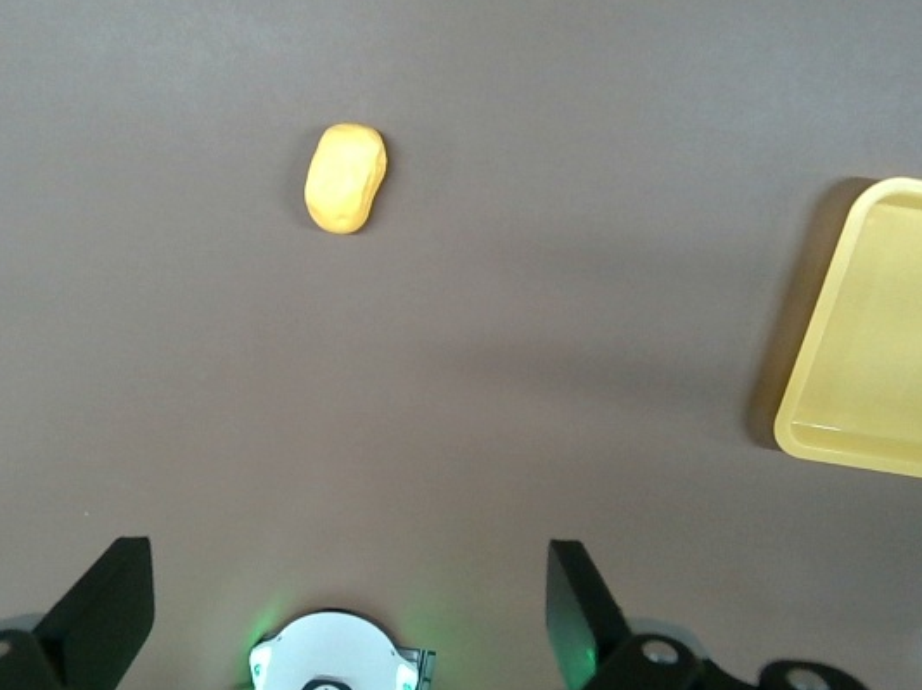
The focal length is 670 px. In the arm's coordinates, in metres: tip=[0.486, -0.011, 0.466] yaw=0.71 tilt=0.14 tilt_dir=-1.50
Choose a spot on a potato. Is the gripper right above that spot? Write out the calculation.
Potato: pixel (348, 178)
Where the gripper would land: (425, 293)
Error right in the picture ≈ -0.060 m
Error up in the picture ≈ 0.105 m
Picture right, in the arm's axes = (cos(yaw), sin(yaw)) = (cos(0.71), sin(0.71)) = (0.758, 0.652)
Picture up, in the arm's axes = (-sin(yaw), cos(yaw)) = (-0.652, 0.758)
Move = error right × picture right + error up × picture up = -0.060 × (0.758, 0.652) + 0.105 × (-0.652, 0.758) = (-0.114, 0.040) m
Goal = tip + move = (0.486, -0.011) + (-0.114, 0.040) = (0.372, 0.029) m
Distance to move = √((-0.114)² + 0.040²) = 0.121 m
Lined up (within 0.02 m)? 0.121 ≥ 0.02, so no
